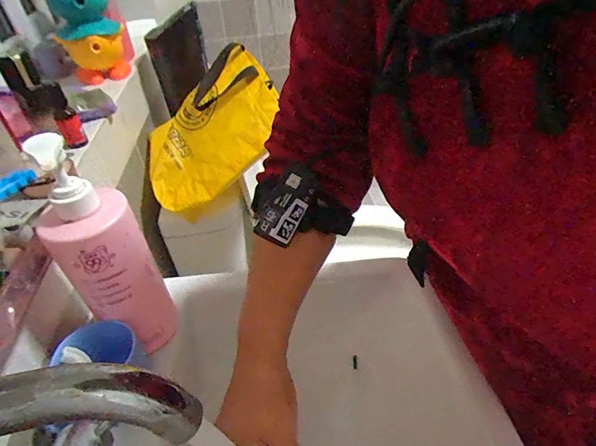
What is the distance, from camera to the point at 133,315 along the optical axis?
0.402 meters

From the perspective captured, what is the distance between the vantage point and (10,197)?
41.7 centimetres

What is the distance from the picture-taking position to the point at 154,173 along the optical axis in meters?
0.668

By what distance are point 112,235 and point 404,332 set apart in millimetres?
367

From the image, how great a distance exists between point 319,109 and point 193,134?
411 millimetres

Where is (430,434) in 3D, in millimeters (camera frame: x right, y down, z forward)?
(149, 238, 423)

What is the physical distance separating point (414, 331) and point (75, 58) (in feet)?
2.424

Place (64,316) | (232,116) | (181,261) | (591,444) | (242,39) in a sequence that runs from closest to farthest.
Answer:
(591,444), (64,316), (232,116), (181,261), (242,39)

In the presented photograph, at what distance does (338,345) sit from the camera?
1.650ft

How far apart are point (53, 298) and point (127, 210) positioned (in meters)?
0.187

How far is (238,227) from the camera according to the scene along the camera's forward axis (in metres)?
0.749

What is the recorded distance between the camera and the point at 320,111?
31.2cm

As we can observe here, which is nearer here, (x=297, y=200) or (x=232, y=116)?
(x=297, y=200)

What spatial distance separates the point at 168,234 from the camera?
2.360 feet

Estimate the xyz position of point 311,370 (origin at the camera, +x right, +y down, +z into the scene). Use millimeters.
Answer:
(18, 192, 491)

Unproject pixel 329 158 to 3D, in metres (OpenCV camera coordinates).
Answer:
(0.027, -0.054, 0.320)

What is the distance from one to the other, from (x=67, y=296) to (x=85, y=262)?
152 millimetres

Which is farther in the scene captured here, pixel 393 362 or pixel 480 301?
pixel 393 362

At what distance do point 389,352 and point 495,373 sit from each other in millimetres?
147

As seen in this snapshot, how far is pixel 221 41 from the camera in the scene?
1.524m

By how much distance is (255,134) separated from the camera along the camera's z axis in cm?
59.5

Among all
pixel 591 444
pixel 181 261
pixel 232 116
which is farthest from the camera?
pixel 181 261

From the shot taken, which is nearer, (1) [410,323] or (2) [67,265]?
(2) [67,265]
